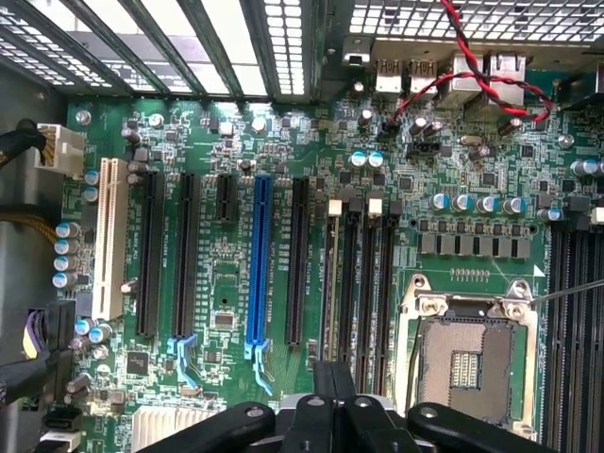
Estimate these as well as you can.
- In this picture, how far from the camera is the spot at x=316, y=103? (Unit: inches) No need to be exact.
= 8
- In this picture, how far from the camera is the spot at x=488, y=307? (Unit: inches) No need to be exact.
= 8
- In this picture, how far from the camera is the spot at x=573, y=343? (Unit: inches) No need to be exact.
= 8
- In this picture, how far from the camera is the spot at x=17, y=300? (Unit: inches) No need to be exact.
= 7
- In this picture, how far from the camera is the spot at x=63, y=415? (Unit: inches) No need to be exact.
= 8
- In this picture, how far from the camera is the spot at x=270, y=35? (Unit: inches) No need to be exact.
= 5
